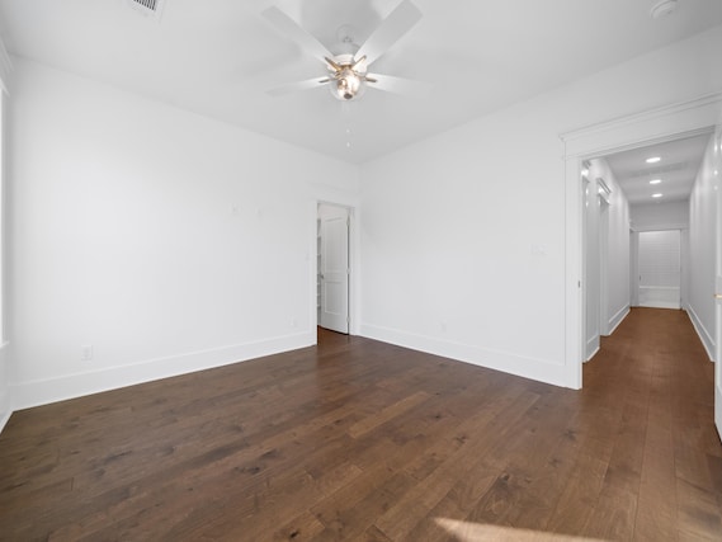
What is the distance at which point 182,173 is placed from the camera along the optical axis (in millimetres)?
3247

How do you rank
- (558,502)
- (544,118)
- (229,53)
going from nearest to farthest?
(558,502) < (229,53) < (544,118)

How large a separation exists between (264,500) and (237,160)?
11.3 feet

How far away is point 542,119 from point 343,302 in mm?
3666

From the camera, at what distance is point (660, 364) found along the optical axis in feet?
11.1

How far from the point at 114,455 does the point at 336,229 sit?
409cm

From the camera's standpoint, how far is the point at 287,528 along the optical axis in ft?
4.29

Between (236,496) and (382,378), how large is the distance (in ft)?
5.75

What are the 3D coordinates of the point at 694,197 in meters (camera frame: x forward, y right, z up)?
(5.69, 6.45, 1.42)

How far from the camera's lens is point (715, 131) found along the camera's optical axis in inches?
81.9

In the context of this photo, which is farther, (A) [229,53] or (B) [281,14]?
(A) [229,53]

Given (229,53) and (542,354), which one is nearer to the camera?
(229,53)

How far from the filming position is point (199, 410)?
2.41 metres

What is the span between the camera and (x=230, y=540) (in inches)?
49.5

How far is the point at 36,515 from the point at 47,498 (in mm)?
131

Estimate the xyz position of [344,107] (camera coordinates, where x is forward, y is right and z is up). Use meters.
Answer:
(2.91, -0.16, 1.59)

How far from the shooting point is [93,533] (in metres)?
1.30

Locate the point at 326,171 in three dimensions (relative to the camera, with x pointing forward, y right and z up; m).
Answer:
(4.57, -0.52, 1.51)

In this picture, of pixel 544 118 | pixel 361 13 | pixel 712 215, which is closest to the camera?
pixel 361 13

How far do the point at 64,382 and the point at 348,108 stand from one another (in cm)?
357

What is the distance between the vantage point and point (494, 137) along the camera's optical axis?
10.8 ft

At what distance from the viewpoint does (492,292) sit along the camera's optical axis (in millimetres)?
3330

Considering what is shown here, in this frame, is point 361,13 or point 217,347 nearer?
point 361,13
